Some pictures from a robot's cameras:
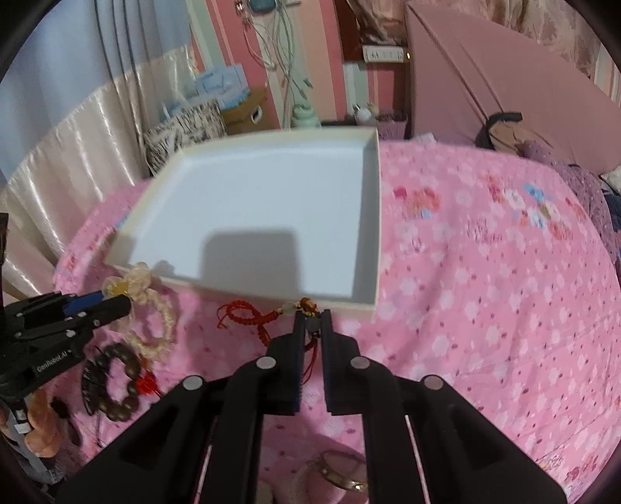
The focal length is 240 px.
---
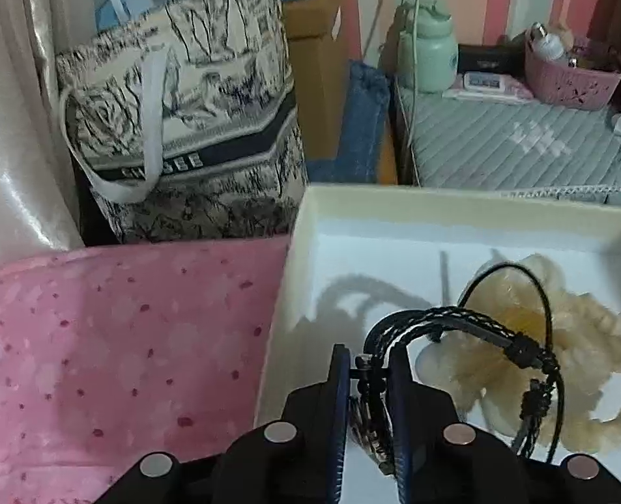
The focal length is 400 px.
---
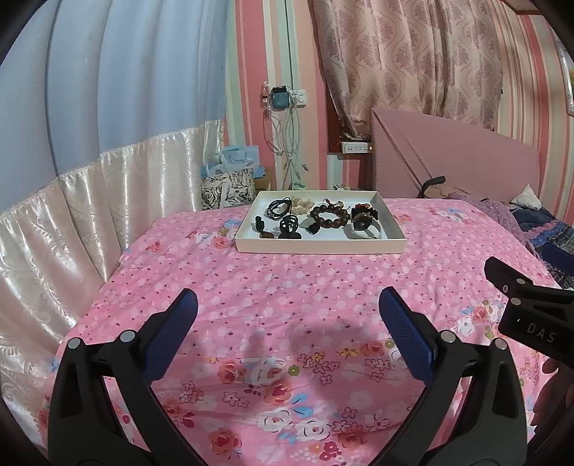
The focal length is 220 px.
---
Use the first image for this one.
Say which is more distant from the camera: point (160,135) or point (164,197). point (160,135)
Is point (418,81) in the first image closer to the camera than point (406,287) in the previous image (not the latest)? no
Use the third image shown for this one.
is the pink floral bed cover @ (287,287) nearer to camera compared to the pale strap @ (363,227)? yes
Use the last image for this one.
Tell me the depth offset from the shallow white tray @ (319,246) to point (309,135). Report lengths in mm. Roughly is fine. around 706 mm
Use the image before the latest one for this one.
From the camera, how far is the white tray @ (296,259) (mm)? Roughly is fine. around 145 mm
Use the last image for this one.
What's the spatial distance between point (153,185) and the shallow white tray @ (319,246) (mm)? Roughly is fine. around 498 mm
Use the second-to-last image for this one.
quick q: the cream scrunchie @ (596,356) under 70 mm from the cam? no
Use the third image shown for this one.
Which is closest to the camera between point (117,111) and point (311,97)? point (117,111)
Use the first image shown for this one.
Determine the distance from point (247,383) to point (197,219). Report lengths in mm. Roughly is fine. around 263 mm
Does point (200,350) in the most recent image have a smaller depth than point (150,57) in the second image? yes
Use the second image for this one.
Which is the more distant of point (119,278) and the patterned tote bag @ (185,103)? the patterned tote bag @ (185,103)
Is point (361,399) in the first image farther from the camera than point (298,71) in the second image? no
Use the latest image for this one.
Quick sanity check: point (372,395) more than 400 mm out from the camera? no
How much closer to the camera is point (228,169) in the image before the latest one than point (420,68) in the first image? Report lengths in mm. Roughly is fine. 129 mm
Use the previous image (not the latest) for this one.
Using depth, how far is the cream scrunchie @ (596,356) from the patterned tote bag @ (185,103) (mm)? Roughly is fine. around 365 mm
